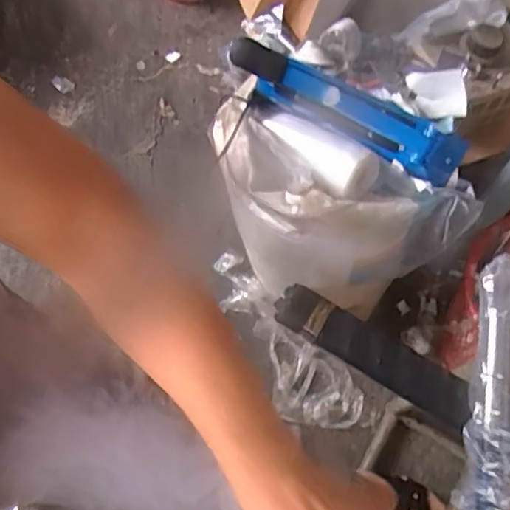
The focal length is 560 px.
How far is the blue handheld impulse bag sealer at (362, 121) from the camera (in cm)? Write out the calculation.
Endpoints: (230, 48), (458, 168)
Real span ≈ 33.6 cm
Span in pixels = √((458 - 230)² + (168 - 48)²) = 258 px
Distance = focal length · real span / span in pixels = 560 · 33.6 / 258 = 72.9 cm
